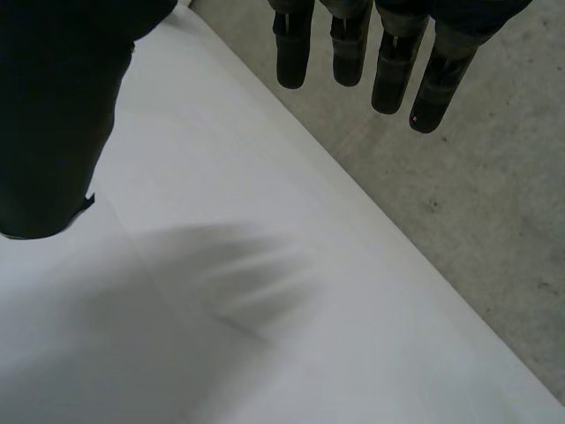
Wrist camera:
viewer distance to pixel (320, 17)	0.724 meters
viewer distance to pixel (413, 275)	0.497 meters
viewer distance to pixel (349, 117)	0.699 meters
